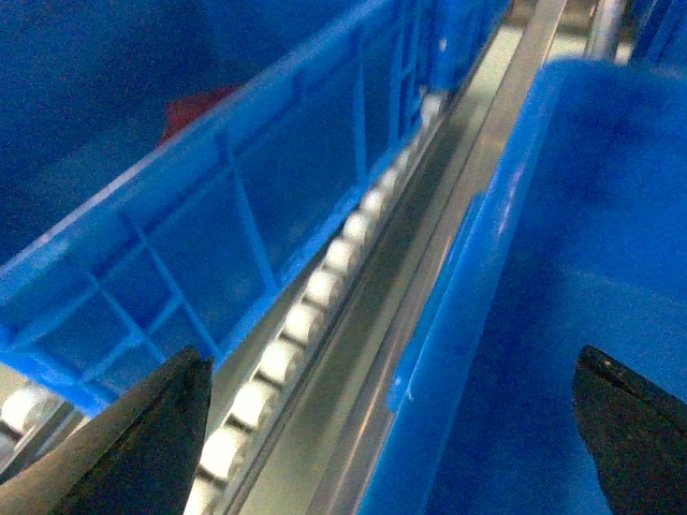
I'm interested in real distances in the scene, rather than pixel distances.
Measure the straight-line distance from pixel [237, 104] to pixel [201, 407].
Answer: 181 millimeters
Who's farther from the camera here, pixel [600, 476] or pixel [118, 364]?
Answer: pixel [118, 364]
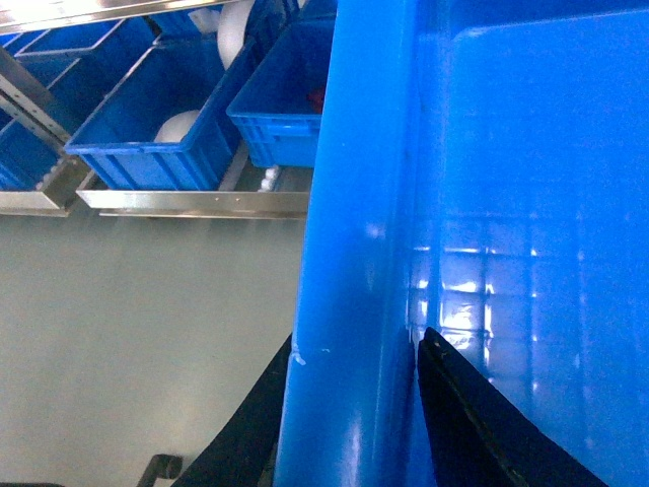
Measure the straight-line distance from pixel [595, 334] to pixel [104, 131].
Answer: 1154 millimeters
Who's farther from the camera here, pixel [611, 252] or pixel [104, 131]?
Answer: pixel [104, 131]
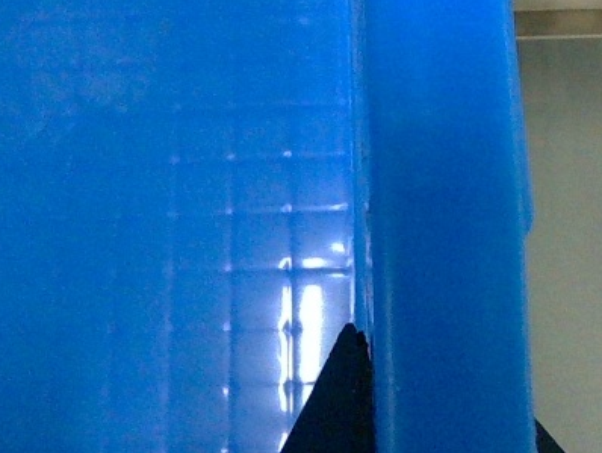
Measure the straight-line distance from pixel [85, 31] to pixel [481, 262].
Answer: 230 millimeters
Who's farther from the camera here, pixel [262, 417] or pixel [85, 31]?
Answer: pixel [85, 31]
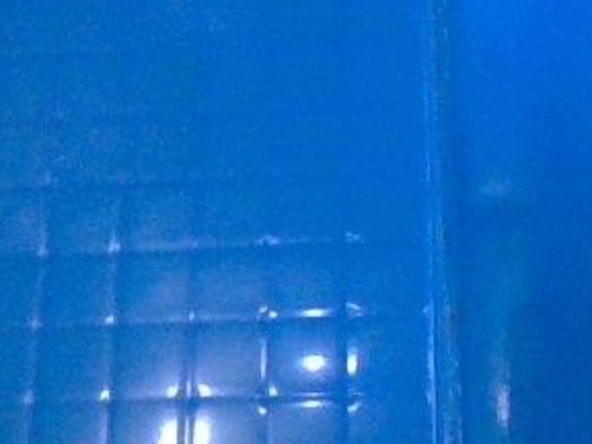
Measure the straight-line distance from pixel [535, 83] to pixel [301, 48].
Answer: 184 millimeters
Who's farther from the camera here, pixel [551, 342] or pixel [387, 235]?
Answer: pixel [387, 235]
